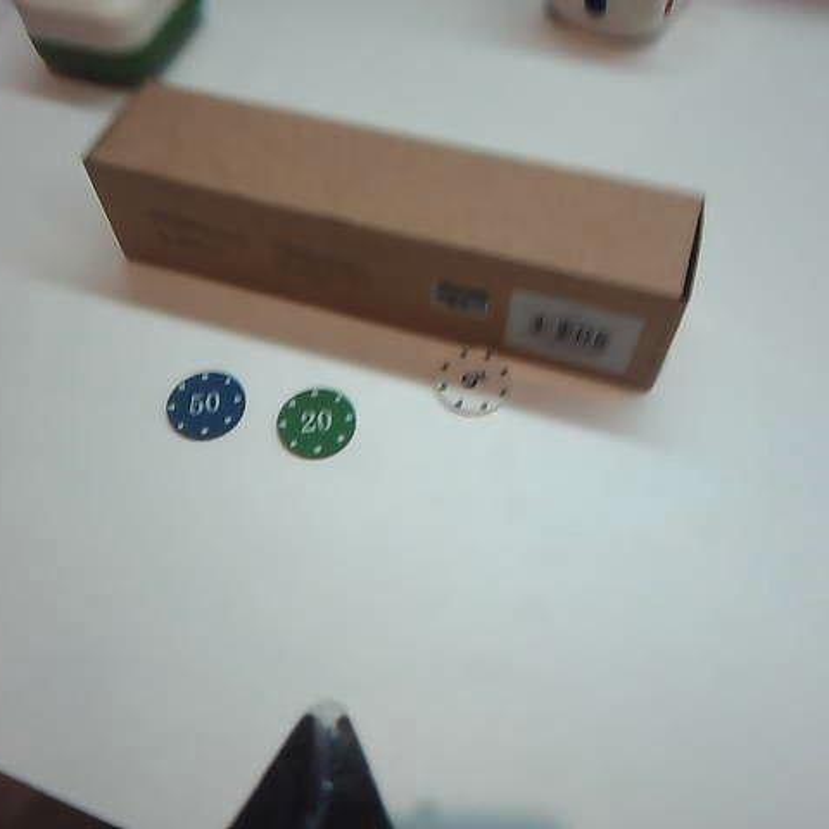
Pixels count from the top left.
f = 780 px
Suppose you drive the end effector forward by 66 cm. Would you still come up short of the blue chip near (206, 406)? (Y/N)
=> N.
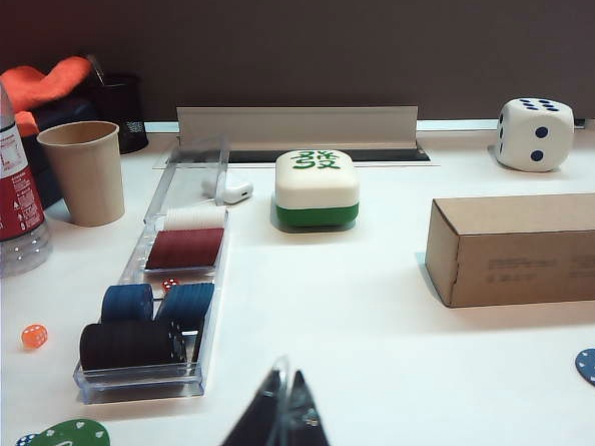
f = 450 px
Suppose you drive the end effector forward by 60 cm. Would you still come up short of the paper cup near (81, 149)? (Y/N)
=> N.
